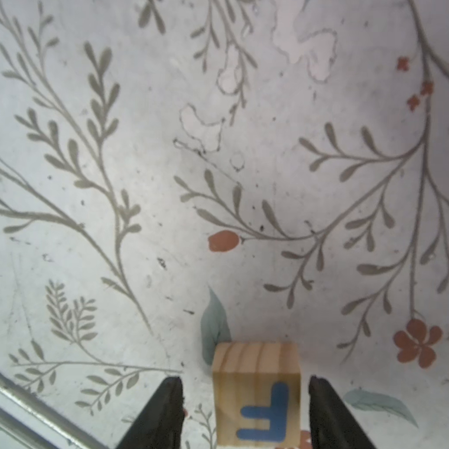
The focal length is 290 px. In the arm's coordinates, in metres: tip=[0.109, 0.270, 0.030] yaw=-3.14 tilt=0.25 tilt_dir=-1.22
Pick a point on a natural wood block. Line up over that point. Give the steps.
Natural wood block: at (255, 369)
Going straight down, the gripper lands at: (242, 395)
Offset right in the image ≈ 0.004 m
Offset up in the image ≈ 0.008 m
Image right, in the arm's axes = (cos(yaw), sin(yaw)) = (cos(-3.14), sin(-3.14)) = (-1.000, -0.002)
Image up, in the arm's axes = (-sin(yaw), cos(yaw)) = (0.002, -1.000)
Move = offset right * image right + offset up * image up = 0.004 * (-1.000, -0.002) + 0.008 * (0.002, -1.000) = (-0.004, -0.008) m
Target = tip + move = (0.109, 0.270) + (-0.004, -0.008) = (0.105, 0.262) m
Length of the move = sqrt((-0.004)^2 + (-0.008)^2) = 0.009 m
Lined up already (within 0.02 m)? 0.009 < 0.02, so yes
